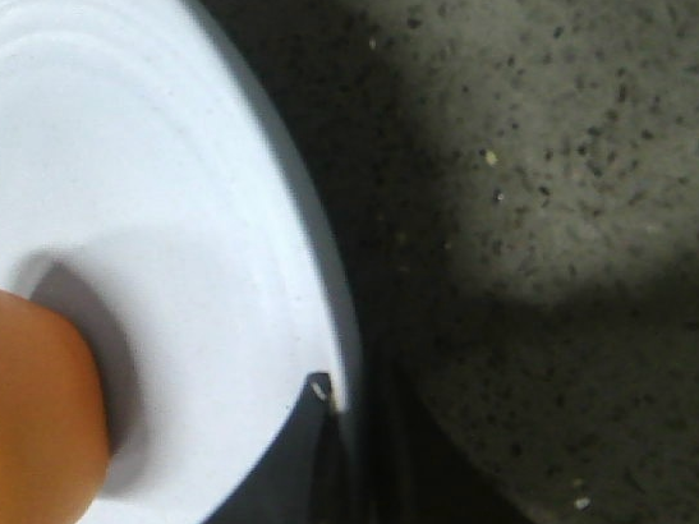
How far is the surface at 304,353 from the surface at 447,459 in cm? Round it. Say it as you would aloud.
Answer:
Five centimetres.
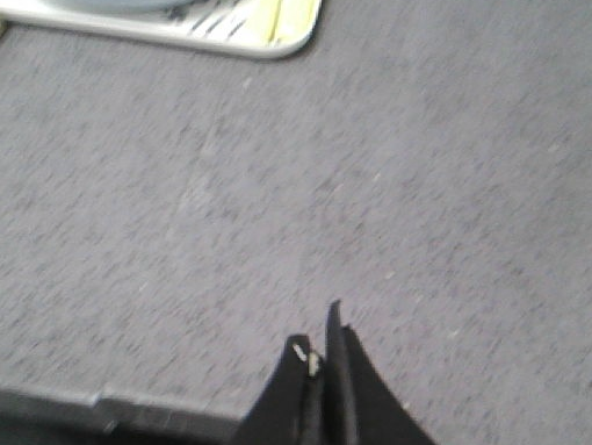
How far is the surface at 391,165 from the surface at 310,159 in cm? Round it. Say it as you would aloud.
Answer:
Five centimetres.
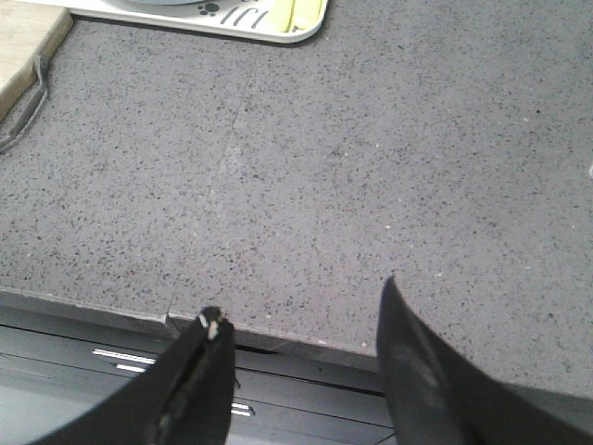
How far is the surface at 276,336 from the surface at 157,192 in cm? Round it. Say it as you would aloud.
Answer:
Thirteen centimetres.
